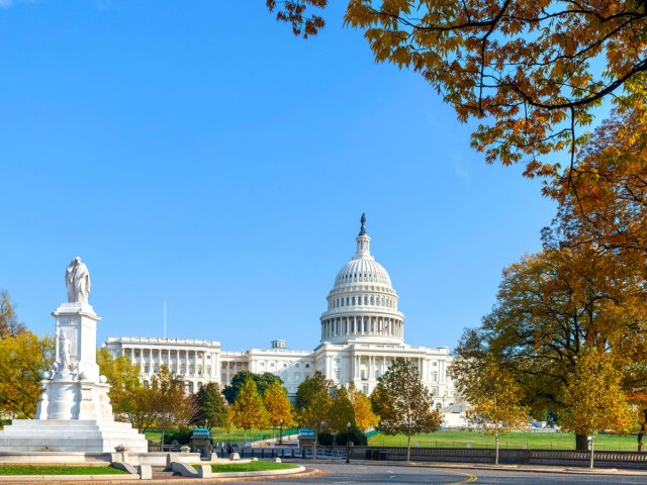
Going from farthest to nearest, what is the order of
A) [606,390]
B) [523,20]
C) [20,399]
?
[20,399] > [606,390] > [523,20]

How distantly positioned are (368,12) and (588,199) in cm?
732

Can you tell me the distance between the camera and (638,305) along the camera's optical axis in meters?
26.1

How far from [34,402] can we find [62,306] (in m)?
28.5

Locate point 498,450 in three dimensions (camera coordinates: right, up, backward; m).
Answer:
(12.64, -14.97, -57.22)

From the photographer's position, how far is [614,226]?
23016 mm

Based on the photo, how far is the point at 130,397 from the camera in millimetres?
79375

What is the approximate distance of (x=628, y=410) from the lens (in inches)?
2003

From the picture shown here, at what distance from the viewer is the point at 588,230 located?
22.6 meters

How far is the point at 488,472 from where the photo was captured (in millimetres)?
46562

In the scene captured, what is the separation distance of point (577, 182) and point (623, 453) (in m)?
43.3

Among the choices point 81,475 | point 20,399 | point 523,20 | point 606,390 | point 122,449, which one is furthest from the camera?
point 20,399

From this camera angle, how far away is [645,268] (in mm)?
21516

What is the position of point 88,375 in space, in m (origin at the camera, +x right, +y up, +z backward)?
(-12.25, -6.93, -41.41)

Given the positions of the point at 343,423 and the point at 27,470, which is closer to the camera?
the point at 27,470

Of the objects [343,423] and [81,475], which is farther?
[343,423]

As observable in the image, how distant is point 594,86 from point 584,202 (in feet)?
11.5

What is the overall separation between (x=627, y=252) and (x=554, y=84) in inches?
353

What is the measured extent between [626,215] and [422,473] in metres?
24.3

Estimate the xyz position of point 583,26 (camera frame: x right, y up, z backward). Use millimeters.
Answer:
(4156, 3446, -12680)

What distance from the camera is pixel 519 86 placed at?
13359 millimetres

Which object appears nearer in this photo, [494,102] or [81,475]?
[494,102]

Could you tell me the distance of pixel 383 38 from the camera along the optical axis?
35.2 feet
